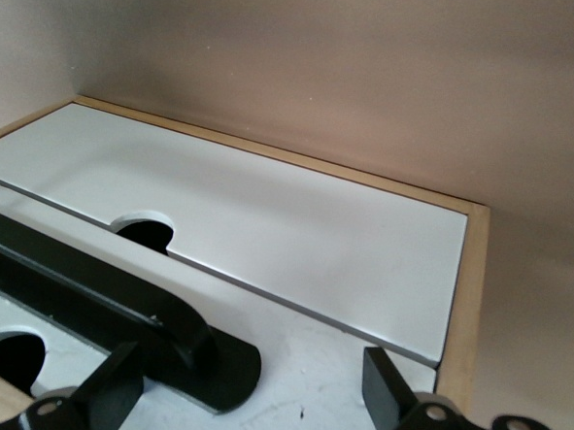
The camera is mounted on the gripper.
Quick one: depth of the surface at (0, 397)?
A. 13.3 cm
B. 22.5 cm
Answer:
A. 13.3 cm
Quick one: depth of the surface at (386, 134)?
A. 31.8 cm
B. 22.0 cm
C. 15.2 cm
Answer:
B. 22.0 cm
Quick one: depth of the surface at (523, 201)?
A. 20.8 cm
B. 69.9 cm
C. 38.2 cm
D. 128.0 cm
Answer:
A. 20.8 cm
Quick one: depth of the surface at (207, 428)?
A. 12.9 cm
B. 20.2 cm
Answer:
A. 12.9 cm
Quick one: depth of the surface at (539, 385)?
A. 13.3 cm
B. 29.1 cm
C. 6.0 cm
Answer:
B. 29.1 cm
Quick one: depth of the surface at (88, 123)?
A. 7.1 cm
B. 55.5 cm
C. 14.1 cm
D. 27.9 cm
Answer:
D. 27.9 cm
